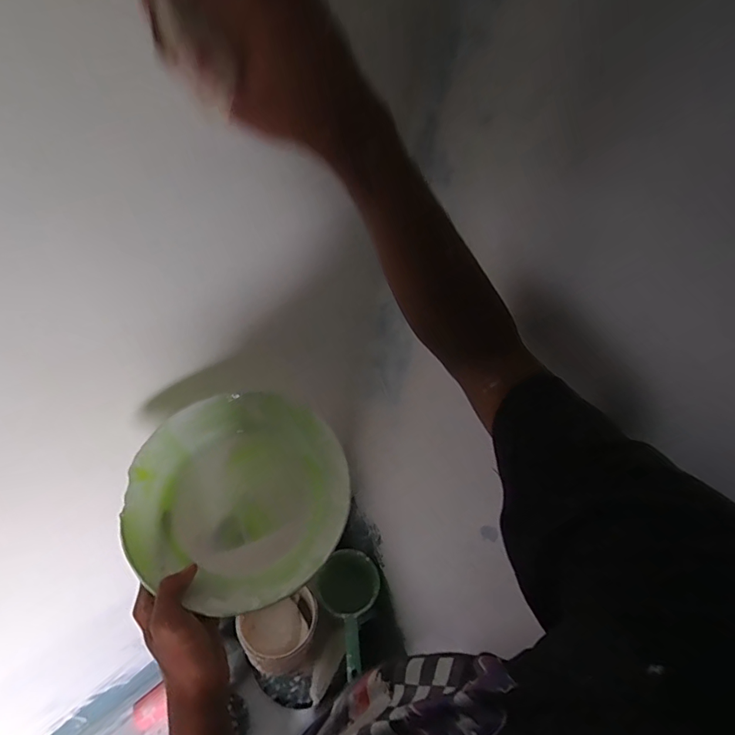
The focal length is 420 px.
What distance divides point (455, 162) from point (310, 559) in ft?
1.403

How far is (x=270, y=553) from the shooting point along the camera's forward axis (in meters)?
0.411

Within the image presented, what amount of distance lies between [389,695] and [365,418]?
0.520 metres

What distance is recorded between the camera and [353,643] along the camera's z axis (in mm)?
876

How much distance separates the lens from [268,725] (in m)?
1.130

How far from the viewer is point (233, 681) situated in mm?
1169

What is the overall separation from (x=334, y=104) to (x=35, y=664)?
1.253 m

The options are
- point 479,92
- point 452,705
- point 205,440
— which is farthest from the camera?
point 205,440

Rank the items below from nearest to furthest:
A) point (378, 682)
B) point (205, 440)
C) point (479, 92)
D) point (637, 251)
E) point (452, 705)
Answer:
1. point (452, 705)
2. point (637, 251)
3. point (378, 682)
4. point (479, 92)
5. point (205, 440)

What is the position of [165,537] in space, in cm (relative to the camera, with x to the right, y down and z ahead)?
(-19.6, 16.4, 40.7)

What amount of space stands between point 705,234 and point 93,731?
1586mm

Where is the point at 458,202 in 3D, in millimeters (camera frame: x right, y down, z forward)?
(99, -180, 458)

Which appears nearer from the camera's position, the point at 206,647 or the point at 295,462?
the point at 206,647

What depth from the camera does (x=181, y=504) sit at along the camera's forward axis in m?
0.432

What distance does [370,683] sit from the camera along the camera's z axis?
34.5 cm

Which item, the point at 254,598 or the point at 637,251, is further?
the point at 254,598

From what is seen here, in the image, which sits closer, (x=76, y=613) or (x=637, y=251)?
(x=637, y=251)

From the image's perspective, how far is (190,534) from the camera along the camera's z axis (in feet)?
1.373

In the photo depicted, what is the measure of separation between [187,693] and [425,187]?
1.390 ft

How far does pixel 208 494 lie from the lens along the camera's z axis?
445mm

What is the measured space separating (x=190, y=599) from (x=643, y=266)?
0.437m

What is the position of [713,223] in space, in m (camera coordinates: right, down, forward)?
(0.155, -0.064, 0.188)

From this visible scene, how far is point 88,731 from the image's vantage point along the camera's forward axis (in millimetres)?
1069
